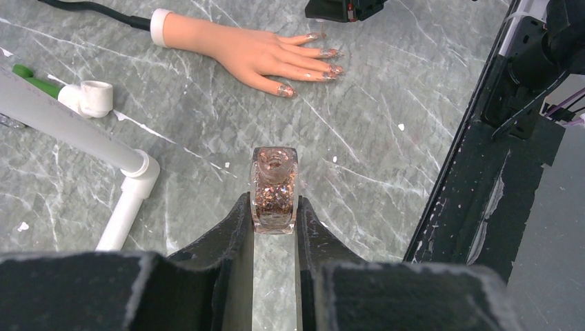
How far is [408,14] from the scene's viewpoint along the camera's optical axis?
0.462 meters

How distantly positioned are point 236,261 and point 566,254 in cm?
48.7

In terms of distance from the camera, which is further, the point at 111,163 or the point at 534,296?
the point at 534,296

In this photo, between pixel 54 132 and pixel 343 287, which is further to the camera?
pixel 54 132

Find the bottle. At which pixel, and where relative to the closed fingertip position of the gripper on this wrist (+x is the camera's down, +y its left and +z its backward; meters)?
[274, 186], offset (-0.010, 0.001, 0.031)

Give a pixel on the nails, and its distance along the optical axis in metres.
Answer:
(330, 53), 0.422 metres

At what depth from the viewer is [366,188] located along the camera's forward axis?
0.392 metres

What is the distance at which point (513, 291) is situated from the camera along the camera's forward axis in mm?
365

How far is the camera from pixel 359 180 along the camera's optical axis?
1.295ft

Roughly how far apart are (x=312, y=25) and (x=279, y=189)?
40.3 centimetres

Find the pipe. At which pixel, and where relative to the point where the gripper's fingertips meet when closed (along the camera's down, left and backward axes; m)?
(62, 124), offset (-0.049, 0.164, -0.069)

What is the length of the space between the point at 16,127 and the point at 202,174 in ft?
0.842

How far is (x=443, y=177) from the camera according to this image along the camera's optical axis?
0.397 meters

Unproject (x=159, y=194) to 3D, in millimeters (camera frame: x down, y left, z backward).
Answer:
(34, 169, -380)

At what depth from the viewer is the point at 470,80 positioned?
1.438 ft

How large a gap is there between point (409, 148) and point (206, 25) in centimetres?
32.1

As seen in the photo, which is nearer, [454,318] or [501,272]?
[454,318]

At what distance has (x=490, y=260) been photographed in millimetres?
370

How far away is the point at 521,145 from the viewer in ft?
1.343

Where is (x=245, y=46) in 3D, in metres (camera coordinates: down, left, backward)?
(-0.160, 0.062, -0.394)
